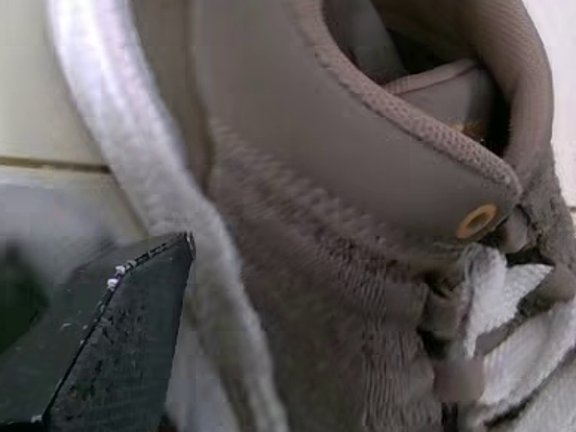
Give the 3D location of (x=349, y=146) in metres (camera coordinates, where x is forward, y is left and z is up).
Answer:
(0.091, -0.010, 0.011)

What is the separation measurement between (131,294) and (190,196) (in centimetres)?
4.5

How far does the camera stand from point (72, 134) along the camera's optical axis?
147 millimetres

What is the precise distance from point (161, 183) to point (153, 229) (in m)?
0.01

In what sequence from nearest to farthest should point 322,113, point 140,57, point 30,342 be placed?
point 30,342
point 322,113
point 140,57

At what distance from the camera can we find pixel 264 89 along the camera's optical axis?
0.323ft

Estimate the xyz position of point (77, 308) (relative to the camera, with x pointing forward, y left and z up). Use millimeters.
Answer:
(70, 24, -11)

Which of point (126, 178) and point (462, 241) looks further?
point (126, 178)

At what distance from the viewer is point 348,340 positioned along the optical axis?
4.01 inches

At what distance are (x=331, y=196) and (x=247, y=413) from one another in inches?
1.96

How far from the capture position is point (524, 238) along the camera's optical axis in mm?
116

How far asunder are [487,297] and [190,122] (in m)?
0.07

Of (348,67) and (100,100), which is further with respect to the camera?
(100,100)

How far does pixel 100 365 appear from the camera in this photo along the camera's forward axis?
2.67 inches

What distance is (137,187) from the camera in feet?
0.43

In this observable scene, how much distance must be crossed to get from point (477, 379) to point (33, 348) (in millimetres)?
72

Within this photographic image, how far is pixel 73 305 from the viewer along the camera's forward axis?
0.07m

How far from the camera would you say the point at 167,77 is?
12.2 cm

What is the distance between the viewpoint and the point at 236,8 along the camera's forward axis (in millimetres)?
99

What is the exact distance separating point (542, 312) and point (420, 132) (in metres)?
0.06

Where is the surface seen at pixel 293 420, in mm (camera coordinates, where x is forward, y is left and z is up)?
(117, -1, -41)

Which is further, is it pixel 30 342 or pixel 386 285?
pixel 386 285

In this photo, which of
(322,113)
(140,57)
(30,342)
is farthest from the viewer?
(140,57)
